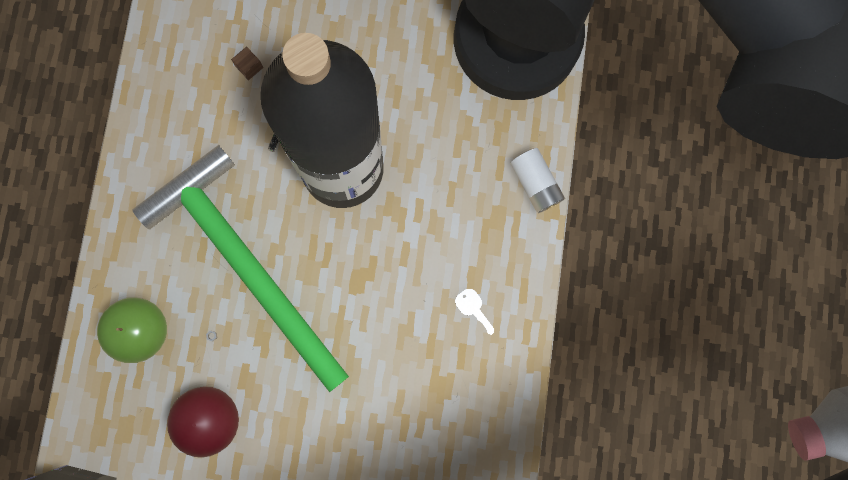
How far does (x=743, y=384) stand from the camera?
1681 millimetres

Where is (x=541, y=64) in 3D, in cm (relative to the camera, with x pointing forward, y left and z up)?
(78.4, -12.3, 18.4)

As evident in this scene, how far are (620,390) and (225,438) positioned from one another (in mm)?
1162

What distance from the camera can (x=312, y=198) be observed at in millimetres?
791

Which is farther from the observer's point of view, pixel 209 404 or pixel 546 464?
pixel 546 464

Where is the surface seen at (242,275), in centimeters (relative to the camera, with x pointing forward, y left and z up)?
(75.5, 18.4, -3.6)

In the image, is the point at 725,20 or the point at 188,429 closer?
the point at 725,20

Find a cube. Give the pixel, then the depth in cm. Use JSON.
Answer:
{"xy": [247, 63], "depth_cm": 78.8}

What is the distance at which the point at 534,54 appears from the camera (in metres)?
0.760

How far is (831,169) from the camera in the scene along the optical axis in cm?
176.0

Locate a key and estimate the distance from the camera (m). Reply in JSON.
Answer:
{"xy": [472, 307], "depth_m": 0.777}

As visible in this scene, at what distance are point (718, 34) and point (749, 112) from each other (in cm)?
140.6

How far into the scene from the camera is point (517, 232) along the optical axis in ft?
2.601

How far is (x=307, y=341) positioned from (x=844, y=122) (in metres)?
0.501

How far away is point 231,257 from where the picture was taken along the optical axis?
2.479 feet

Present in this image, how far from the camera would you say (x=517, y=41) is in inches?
27.22

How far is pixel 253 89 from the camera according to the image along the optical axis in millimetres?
807

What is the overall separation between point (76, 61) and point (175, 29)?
109.1 cm
